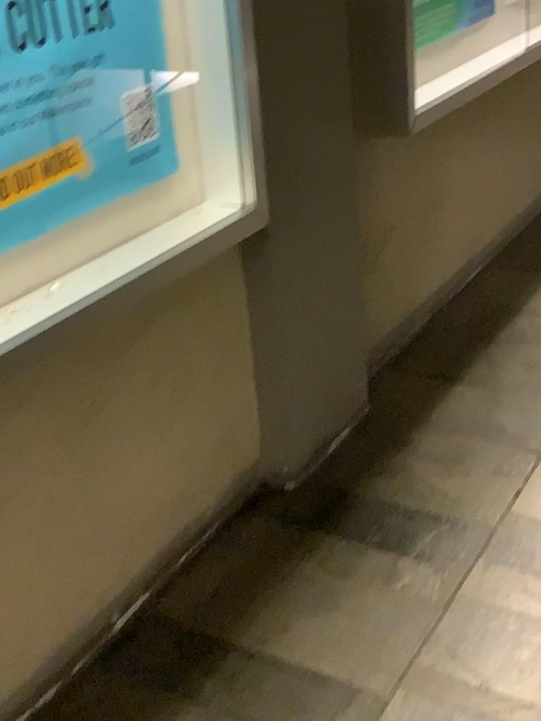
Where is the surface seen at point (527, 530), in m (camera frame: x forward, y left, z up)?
(2.43, -0.57, -0.37)

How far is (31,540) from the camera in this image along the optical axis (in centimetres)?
196

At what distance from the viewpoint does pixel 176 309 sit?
225cm

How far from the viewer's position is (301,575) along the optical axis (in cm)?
234

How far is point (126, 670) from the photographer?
2.09 metres

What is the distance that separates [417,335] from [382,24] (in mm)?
1092

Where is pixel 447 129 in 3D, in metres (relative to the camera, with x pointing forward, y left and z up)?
(3.42, -0.58, 0.75)

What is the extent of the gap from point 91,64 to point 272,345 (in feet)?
2.96

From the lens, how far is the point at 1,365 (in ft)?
5.93

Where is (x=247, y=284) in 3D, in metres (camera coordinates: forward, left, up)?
(2.42, 0.05, 0.17)

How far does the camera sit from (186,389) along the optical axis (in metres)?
2.33

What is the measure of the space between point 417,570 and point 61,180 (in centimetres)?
113

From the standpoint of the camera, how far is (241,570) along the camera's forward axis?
2.36 metres

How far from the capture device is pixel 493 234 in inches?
157

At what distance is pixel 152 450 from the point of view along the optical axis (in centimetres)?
225
